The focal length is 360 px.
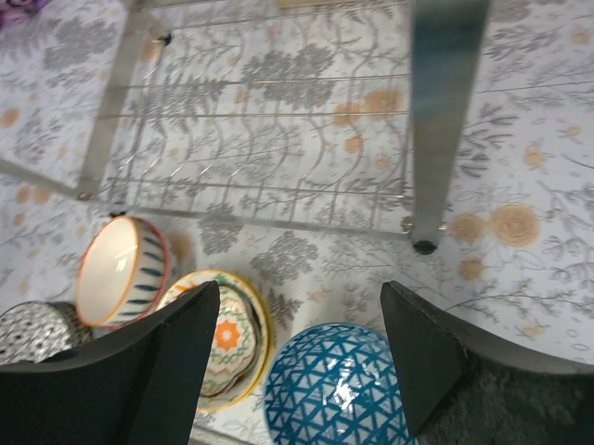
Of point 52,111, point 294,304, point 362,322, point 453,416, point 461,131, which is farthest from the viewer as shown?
point 52,111

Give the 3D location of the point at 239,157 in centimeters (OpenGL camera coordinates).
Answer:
(-7.1, 8.2, -43.0)

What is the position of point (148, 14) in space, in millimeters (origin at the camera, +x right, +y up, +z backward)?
(-227, 317, -535)

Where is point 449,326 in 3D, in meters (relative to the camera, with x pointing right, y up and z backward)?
(0.036, -0.024, -0.087)

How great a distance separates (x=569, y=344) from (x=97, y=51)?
0.700 meters

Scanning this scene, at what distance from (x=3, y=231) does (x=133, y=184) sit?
0.775 ft

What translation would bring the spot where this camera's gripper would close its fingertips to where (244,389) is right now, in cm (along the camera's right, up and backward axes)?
(-4.5, -11.6, -14.9)

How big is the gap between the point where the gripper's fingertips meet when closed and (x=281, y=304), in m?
0.234

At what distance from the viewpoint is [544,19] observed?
35.5cm

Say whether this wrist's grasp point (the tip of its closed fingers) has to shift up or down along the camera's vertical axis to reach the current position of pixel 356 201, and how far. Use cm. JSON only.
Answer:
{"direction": "up", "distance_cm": 4.4}

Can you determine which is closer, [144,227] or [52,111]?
[144,227]

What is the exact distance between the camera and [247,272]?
39.4cm

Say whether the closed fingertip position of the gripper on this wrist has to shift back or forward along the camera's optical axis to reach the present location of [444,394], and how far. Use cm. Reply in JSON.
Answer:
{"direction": "back", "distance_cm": 6.6}

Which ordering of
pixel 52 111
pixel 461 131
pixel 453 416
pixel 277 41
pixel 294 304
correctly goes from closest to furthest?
pixel 453 416, pixel 461 131, pixel 294 304, pixel 277 41, pixel 52 111

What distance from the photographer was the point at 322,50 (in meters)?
0.427

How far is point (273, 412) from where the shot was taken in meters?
0.269

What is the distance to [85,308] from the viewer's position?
1.207 feet

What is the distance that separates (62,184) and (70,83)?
171mm

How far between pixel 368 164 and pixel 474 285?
0.510ft

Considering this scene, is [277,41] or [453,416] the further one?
[277,41]

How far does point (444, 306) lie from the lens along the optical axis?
3.80 inches

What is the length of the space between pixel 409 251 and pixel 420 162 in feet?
0.643

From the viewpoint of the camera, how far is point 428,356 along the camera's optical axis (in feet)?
0.306

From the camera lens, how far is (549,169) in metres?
0.325

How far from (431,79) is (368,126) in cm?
28.8

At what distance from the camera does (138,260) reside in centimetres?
33.2

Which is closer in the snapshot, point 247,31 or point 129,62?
point 247,31
